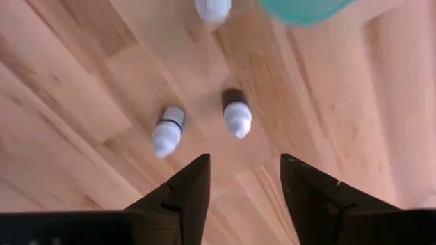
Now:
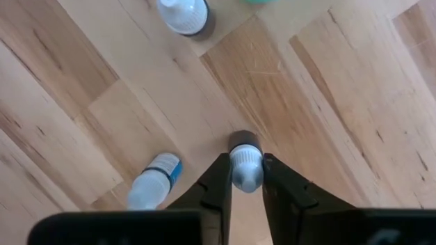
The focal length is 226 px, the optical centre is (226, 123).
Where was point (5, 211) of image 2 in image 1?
[19, 145]
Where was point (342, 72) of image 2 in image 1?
[318, 59]
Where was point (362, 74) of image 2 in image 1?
[331, 63]
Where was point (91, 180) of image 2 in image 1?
[104, 124]
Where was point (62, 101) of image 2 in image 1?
[79, 55]
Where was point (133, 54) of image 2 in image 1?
[152, 21]
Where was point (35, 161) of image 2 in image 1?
[49, 104]
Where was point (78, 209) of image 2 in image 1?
[91, 146]
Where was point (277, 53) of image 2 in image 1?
[274, 38]
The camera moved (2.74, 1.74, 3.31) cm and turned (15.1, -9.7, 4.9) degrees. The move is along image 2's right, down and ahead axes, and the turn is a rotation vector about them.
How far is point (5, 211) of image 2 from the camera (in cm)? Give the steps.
Match in image 1: (19, 145)
Lens distortion: small
Without the rotation = (19, 145) rotated by (-15.1, 9.7, -4.9) degrees = (74, 217)
Shift in x = 74 - 5 = 69 px
Pixels from centre = 74 - 226 = -152 px
Depth = (focal length * move right - pixels from centre * move ahead) / shift = (226 * 2.74 - (-152) * 3.31) / 69 = (619.24 - (-503.12)) / 69 = 1122.36 / 69 = 16.3 cm
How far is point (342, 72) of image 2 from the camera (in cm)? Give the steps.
Match in image 1: (318, 59)
Lens distortion: small
Without the rotation = (318, 59) rotated by (-15.1, 9.7, -4.9) degrees = (357, 108)
Shift in y = 108 - 72 = 36 px
Pixels from centre = 108 - 123 = -15 px
Depth = (focal length * move down - pixels from centre * move ahead) / shift = (226 * 1.74 - (-15) * 3.31) / 36 = (393.24 - (-49.65)) / 36 = 442.89 / 36 = 12.3 cm
